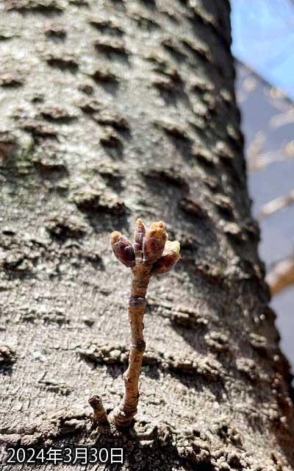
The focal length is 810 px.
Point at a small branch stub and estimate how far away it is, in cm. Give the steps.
Position in the image: (142, 269)
Endpoints: (124, 425), (152, 222)
Span in pixels = √((152 − 124)² + (425 − 222)²) = 205 px
Physical span ≈ 3.4 cm
Depth = focal length × physical span / span in pixels = 810 × 3.4 / 205 = 13.4 cm
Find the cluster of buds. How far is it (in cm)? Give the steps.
Position in the image: (147, 248)
Endpoints: (111, 241), (179, 254)
Span in pixels = √((179 − 111)² + (254 − 241)²) = 69 px
Physical span ≈ 1.2 cm
Depth = focal length × physical span / span in pixels = 810 × 1.2 / 69 = 14.1 cm
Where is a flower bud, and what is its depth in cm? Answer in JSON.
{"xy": [154, 242], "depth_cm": 13.1}
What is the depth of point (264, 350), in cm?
18.8
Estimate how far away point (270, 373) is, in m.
0.187
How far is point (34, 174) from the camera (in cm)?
18.3
